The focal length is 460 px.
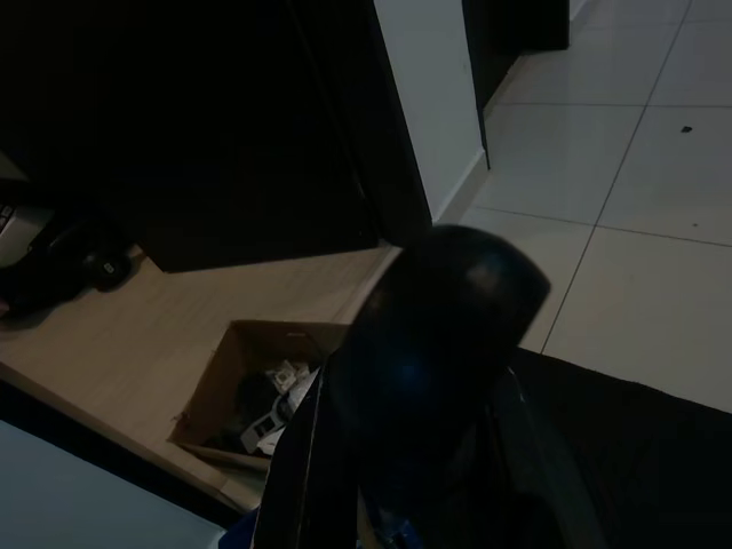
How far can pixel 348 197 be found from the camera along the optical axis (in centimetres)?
108.8

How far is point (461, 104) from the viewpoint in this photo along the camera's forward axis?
1.063 m

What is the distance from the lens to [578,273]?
93.2cm

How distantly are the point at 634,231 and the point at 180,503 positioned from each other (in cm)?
96.8

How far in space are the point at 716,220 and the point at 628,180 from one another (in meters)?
0.198

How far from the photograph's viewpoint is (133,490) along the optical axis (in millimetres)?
600

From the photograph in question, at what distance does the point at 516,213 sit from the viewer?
1093 millimetres

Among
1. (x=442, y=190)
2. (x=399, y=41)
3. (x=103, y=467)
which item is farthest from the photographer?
(x=442, y=190)

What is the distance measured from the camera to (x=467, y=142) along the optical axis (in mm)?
1124

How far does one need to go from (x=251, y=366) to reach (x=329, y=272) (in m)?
0.319

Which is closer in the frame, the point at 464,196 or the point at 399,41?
the point at 399,41

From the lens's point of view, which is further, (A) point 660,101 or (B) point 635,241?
(A) point 660,101

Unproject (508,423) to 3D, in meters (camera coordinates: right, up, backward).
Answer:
(0.023, -0.024, -0.072)

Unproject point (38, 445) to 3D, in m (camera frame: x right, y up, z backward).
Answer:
(-0.346, -0.187, -0.492)

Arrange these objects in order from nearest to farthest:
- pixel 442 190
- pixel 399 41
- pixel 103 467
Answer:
pixel 103 467
pixel 399 41
pixel 442 190

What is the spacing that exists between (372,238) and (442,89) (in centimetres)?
38.9

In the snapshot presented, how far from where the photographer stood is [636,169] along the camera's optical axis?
3.425ft

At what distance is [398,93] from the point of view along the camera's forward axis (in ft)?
2.863

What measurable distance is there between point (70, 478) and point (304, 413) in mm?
598

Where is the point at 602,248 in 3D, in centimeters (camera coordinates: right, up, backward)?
(49.6, 4.6, -94.8)

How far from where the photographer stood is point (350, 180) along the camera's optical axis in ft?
3.447

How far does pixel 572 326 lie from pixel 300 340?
52.7 centimetres

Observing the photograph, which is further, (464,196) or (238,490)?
(464,196)
